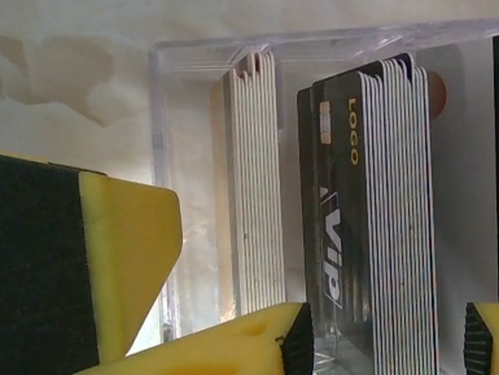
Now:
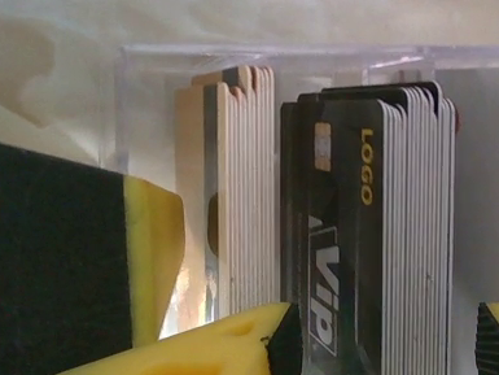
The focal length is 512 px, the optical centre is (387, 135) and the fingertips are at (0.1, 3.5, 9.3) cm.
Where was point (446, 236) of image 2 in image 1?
[426, 192]
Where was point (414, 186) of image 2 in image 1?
[392, 146]
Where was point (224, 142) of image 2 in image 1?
[235, 122]
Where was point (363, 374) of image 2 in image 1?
[361, 323]
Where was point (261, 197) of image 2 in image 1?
[268, 171]
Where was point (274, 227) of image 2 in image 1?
[282, 194]
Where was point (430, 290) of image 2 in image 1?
[413, 239]
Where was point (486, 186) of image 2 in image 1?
[469, 148]
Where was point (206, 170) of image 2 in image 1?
[228, 152]
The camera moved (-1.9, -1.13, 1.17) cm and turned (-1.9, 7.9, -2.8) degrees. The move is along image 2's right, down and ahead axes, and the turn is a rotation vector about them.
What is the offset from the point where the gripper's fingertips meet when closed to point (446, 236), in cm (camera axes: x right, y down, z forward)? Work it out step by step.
Same point in image 1: (426, 192)
Lens distortion: small
Corrected for the turn = (426, 192) rotated by (1.9, -7.9, 2.8) degrees = (353, 175)
Parallax in x = 353 - 446 = -93 px
Pixels from centre = 353 - 387 = -34 px
Depth = (focal length * move right - pixels from centre * move ahead) / parallax = (512 * (-1.9) - (-34) * 1.17) / (-93) = (-972.8 - (-39.78)) / (-93) = -933.02 / (-93) = 10.0 cm
Right of the camera = (x - centre x) * depth / focal length = (446 - 387) * 10.0 / 512 = 1.2 cm
Down from the camera = (y - centre y) * depth / focal length = (236 - 135) * 10.0 / 512 = 2.0 cm
From the fingertips = (right, down, depth) - fingertips = (1.2, 2.0, 10.0) - (0.1, 3.5, 9.3) = (1.1, -1.5, 0.7) cm
Is that point where the fingertips would close? maybe
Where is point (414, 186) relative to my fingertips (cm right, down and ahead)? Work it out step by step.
Same point in image 1: (392, 146)
Lens distortion: small
Corrected for the turn = (392, 146) rotated by (1.9, -7.9, 2.8) degrees = (321, 128)
Parallax in x = 321 - 414 = -93 px
Pixels from centre = 321 - 387 = -66 px
Depth = (focal length * move right - pixels from centre * move ahead) / parallax = (512 * (-1.9) - (-66) * 1.17) / (-93) = (-972.8 - (-77.22)) / (-93) = -895.58 / (-93) = 9.6 cm
Right of the camera = (x - centre x) * depth / focal length = (414 - 387) * 9.6 / 512 = 0.5 cm
Down from the camera = (y - centre y) * depth / focal length = (186 - 135) * 9.6 / 512 = 1.0 cm
From the fingertips = (right, down, depth) - fingertips = (0.5, 1.0, 9.6) - (0.1, 3.5, 9.3) = (0.4, -2.5, 0.3) cm
Is that point where the fingertips would close? no
